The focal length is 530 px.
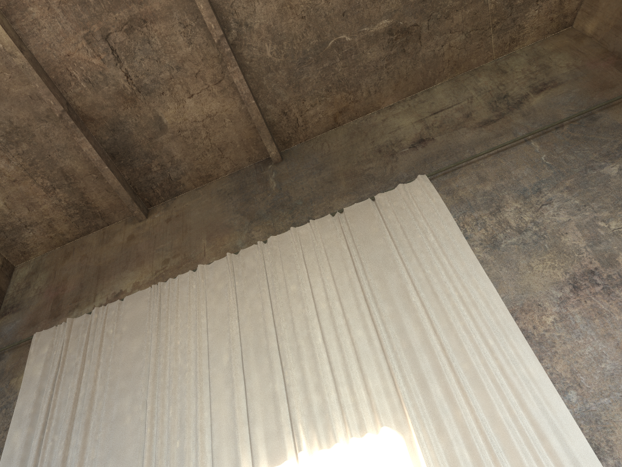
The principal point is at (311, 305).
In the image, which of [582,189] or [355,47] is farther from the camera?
[355,47]

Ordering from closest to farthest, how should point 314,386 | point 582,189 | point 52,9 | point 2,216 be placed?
point 314,386
point 582,189
point 52,9
point 2,216

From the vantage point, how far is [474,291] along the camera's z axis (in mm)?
7055

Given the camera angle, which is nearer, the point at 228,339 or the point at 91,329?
the point at 228,339

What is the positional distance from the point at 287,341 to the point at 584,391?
382 cm

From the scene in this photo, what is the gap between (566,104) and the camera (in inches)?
358

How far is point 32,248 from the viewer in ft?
39.4

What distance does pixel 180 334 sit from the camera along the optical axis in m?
8.58

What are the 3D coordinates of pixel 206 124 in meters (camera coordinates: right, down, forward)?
(-2.09, -3.62, 10.69)

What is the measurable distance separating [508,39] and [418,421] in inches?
327

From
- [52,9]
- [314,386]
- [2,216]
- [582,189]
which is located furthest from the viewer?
[2,216]

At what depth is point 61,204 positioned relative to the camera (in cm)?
1136

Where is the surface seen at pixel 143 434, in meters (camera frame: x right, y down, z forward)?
(-2.35, 1.81, 7.50)

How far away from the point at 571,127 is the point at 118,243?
885cm

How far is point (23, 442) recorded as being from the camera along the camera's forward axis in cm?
818

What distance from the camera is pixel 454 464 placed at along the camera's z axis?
18.7 feet

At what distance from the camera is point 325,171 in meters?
10.3

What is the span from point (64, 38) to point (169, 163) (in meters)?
2.84

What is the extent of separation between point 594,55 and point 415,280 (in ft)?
19.7

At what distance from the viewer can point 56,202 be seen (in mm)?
11329

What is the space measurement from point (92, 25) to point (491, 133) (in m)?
7.12

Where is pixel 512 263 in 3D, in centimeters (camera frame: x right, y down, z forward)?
(276, -58, 733)

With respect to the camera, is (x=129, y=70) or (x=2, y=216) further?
(x=2, y=216)
